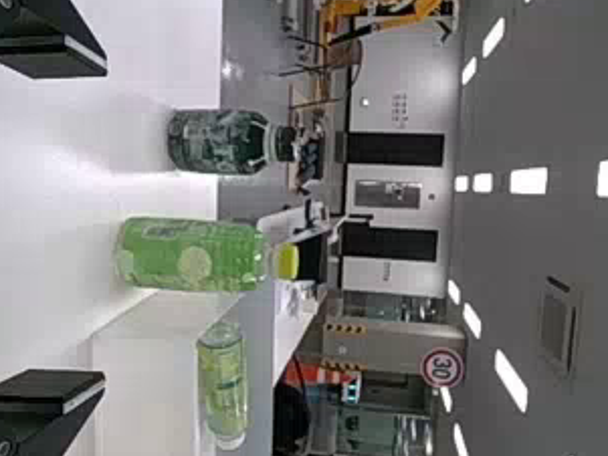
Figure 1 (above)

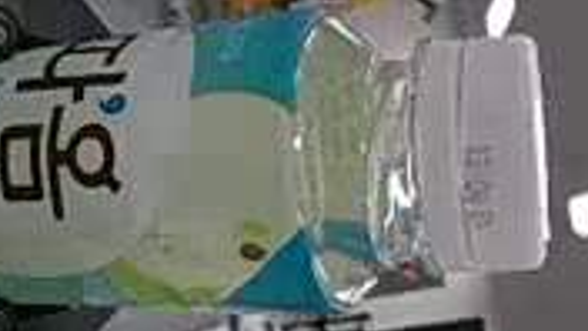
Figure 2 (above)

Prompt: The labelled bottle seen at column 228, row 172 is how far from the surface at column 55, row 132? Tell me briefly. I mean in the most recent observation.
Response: roughly 0.1 feet

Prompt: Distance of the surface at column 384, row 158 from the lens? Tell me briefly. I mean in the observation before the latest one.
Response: 24.7 feet or so.

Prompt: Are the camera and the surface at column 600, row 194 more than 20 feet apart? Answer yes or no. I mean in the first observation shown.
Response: no

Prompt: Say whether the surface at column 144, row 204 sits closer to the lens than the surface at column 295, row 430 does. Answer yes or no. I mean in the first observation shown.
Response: yes

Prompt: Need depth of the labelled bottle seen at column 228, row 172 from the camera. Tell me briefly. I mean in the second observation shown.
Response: Roughly 0.4 feet.

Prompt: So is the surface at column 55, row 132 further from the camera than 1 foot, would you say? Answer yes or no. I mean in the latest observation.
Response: no

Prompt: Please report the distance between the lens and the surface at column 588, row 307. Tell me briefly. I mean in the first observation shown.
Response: Its depth is about 11.1 feet.

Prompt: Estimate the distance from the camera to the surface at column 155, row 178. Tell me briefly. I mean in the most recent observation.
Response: I'd say 0.4 feet.

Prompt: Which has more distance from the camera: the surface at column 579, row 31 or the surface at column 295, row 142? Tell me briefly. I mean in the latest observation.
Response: The surface at column 579, row 31 is further away.

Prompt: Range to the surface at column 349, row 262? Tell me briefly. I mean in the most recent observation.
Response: I'd estimate 0.4 feet.

